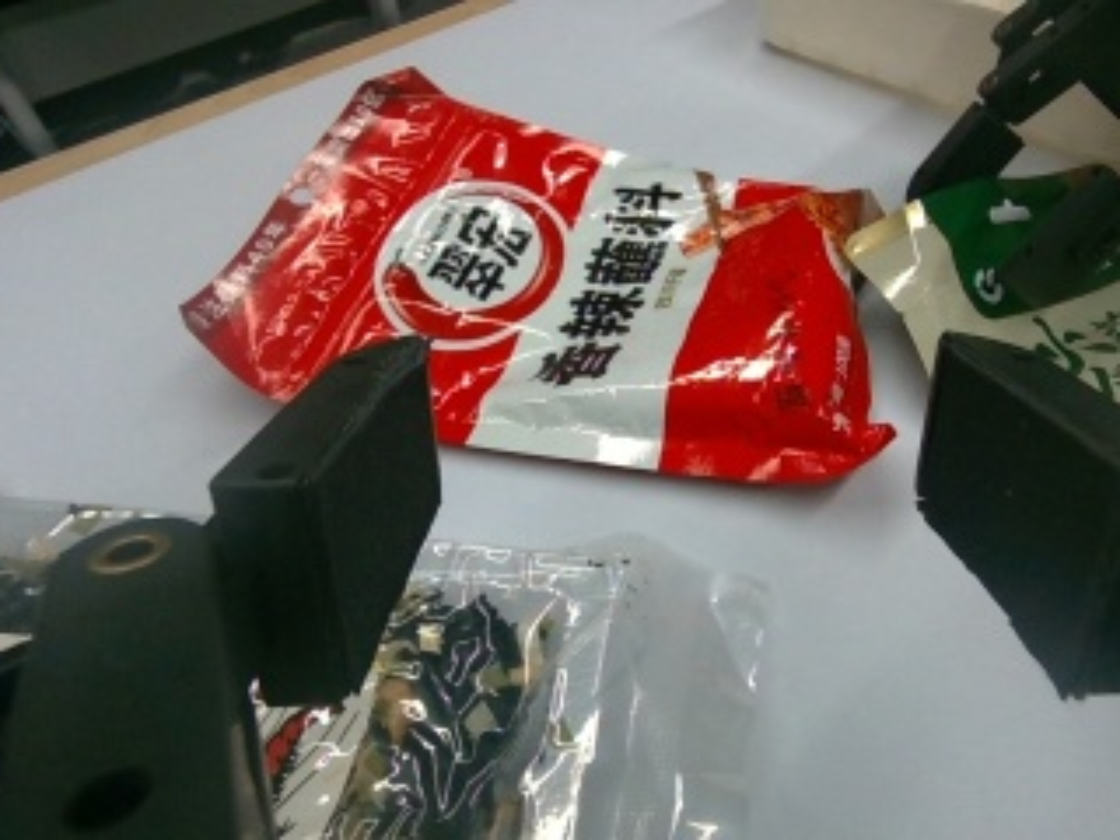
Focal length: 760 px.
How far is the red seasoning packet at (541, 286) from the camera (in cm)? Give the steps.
Physical span ≈ 21.0 cm
Edge pixels: (266, 213), (865, 372)
Span in the image = √((865 - 266)² + (372 - 213)²) = 620 px
Distance from the camera = focal length · physical span / span in the image = 760 · 21.0 / 620 = 25.7 cm
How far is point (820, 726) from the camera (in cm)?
17.1
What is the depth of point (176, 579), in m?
0.068
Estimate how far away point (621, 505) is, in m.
0.214
